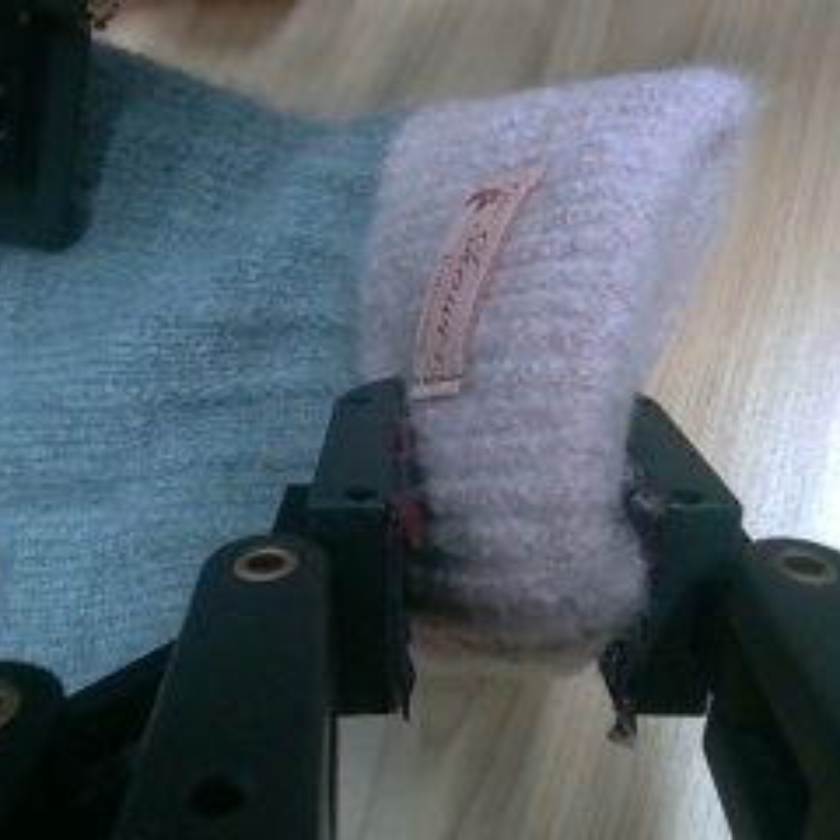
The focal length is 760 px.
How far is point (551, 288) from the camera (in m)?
0.09
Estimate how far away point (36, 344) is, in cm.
13.3
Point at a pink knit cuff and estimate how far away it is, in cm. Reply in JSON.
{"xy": [530, 582], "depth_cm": 8.4}
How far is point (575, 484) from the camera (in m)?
0.09
